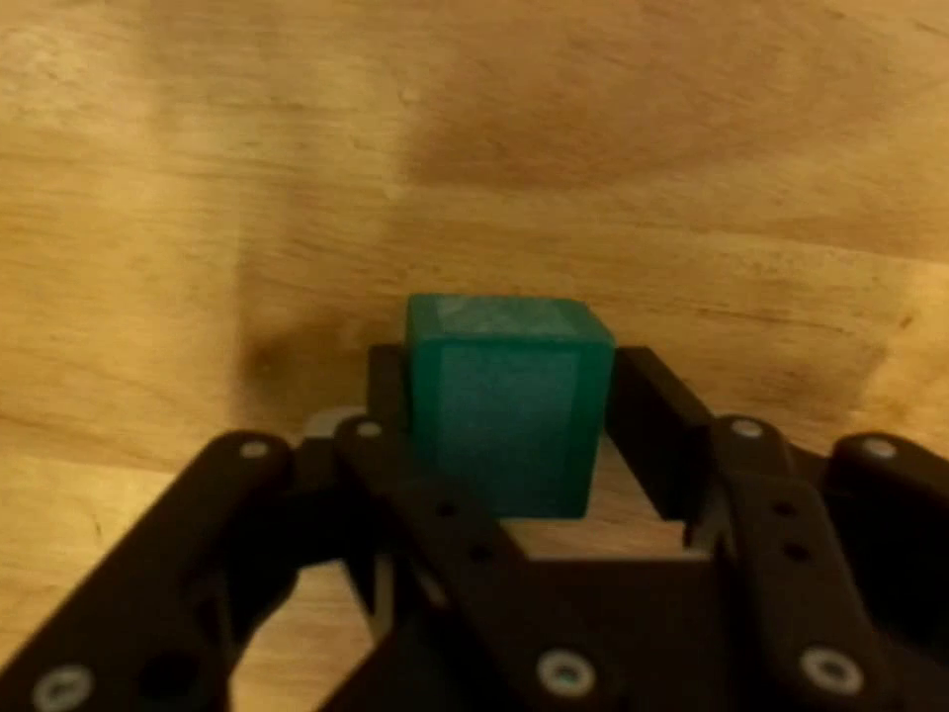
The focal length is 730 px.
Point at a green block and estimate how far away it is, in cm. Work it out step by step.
Pixel: (511, 354)
Edge pixels: (411, 403), (604, 410)
Span in pixels = sqrt((604 - 411)**2 + (410 - 403)**2) = 193 px
Actual span ~ 3.4 cm
Distance = focal length * actual span / span in pixels = 730 * 3.4 / 193 = 12.9 cm
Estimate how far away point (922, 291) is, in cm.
15.3
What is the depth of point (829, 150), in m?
0.143
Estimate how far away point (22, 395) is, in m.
0.161
